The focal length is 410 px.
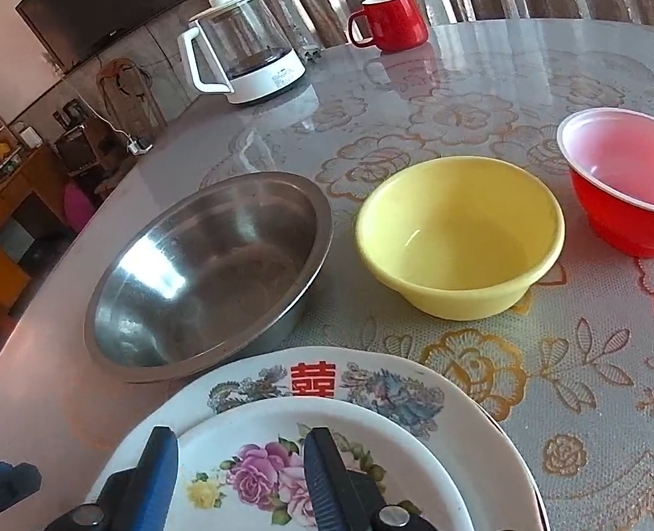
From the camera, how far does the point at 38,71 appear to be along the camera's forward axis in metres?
1.895

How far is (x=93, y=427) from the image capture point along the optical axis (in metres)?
0.232

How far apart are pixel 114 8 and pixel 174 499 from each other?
89.08 inches

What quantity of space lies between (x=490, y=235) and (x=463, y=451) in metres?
0.148

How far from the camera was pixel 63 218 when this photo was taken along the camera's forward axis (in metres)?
2.432

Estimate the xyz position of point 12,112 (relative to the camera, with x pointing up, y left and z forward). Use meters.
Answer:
(1.220, 2.117, 2.135)

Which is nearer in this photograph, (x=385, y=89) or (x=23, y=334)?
(x=23, y=334)

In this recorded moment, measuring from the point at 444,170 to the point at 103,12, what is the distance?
2.211 metres

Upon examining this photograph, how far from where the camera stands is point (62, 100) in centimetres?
204.3

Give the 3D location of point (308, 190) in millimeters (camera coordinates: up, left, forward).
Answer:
(46, 11, 249)

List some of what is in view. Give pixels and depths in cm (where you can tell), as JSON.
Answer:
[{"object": "red mug", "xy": [392, 23], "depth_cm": 53.3}, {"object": "steel bowl", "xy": [210, 278], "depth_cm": 29.0}, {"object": "yellow bowl", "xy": [462, 238], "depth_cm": 24.5}, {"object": "red bowl", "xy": [641, 185]}, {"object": "white-based glass kettle", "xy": [243, 53]}, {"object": "larger patterned plate", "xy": [469, 417], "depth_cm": 13.2}]

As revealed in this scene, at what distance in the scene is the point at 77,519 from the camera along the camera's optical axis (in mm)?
58

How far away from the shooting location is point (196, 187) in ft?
1.448

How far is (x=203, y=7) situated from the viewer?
161.9 centimetres

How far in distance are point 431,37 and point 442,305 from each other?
565 millimetres

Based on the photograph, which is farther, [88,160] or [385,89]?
[88,160]

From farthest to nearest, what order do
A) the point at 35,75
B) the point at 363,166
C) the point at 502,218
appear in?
the point at 35,75
the point at 363,166
the point at 502,218

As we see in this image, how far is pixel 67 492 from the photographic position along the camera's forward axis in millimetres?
195
